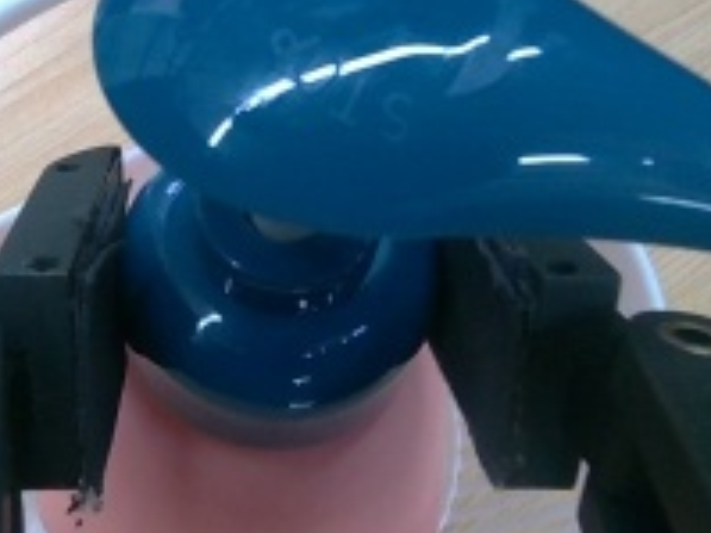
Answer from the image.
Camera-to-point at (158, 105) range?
About 5.7 cm.
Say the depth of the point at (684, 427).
About 6.9 cm.
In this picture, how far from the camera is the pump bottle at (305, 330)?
About 8.8 cm.
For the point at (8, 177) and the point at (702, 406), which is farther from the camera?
The point at (8, 177).
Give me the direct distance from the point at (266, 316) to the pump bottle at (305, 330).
About 0.5 cm.
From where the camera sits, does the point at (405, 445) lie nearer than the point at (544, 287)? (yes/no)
No.
